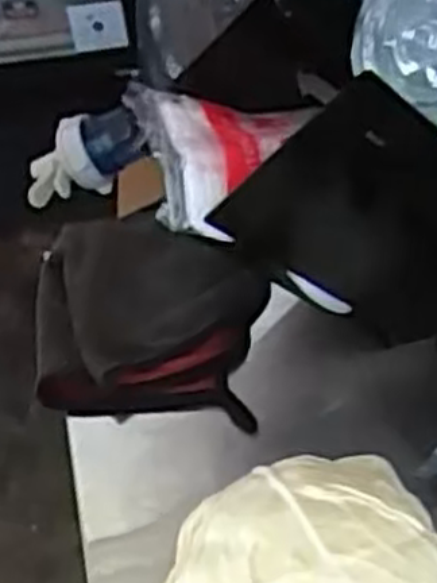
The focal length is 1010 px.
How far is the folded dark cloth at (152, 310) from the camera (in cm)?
69.3
